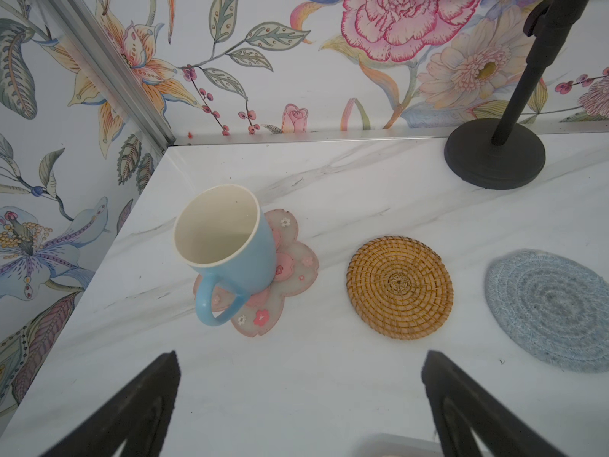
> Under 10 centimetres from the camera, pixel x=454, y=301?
No.
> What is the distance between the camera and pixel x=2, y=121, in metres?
0.298
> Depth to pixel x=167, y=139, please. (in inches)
20.1
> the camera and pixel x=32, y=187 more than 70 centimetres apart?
No.
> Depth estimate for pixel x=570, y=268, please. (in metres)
0.258
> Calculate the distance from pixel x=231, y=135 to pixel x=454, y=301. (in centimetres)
44.7
